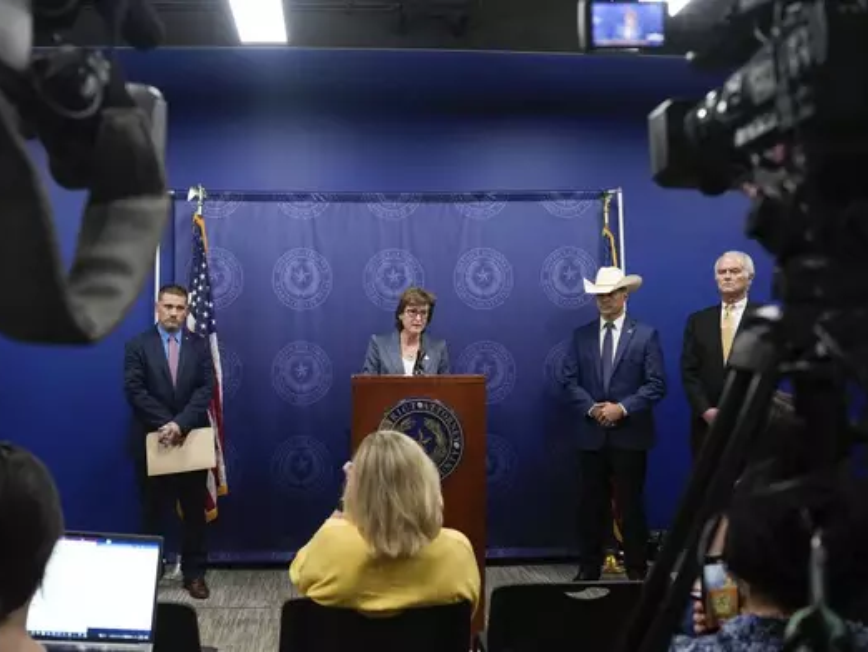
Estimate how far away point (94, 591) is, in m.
1.762
